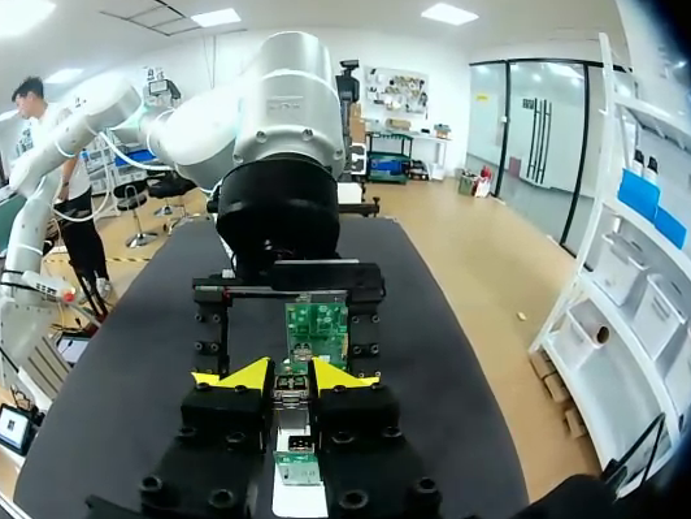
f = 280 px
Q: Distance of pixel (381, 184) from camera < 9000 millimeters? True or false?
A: True
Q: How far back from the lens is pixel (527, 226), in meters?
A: 2.970 meters
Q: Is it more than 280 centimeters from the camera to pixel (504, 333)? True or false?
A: False
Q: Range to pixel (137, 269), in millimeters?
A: 1790 millimeters
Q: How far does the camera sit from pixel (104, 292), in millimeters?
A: 1441 millimeters
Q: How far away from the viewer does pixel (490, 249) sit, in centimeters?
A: 237.3 centimeters
